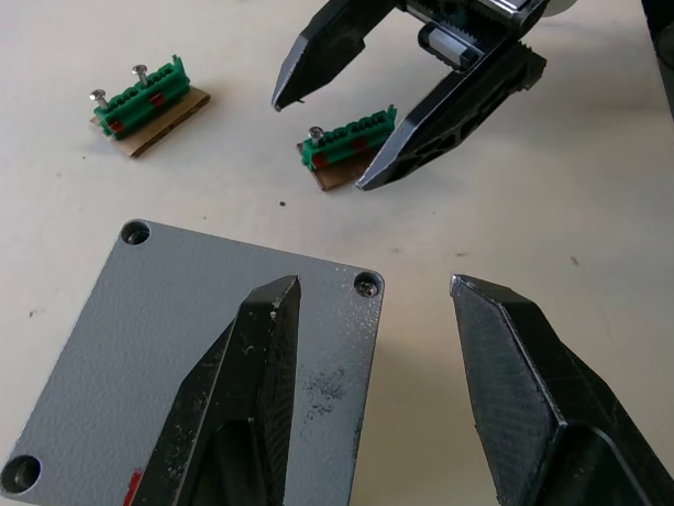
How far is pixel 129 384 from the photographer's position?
104 mm

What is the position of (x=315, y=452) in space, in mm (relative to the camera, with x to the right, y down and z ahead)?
(-5, 47, 101)

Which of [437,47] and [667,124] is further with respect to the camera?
[667,124]

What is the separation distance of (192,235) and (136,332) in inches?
1.20

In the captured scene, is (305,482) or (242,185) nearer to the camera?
(305,482)

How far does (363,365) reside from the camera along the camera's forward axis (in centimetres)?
11.2

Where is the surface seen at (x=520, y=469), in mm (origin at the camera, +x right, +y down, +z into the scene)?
(28, 33, 66)

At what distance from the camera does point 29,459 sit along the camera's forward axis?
0.10 metres

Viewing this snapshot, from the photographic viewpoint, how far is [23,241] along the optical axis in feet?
0.57

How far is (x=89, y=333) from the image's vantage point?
0.11 meters

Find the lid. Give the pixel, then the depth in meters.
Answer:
(126, 342), 0.109 meters

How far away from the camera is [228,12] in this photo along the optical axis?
0.814 feet

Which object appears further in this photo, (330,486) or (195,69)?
(195,69)

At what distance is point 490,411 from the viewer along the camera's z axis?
0.252 feet

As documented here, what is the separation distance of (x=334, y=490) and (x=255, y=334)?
5.1 centimetres

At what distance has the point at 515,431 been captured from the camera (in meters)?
0.07

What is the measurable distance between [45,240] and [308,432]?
0.14 m

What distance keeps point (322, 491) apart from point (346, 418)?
17mm
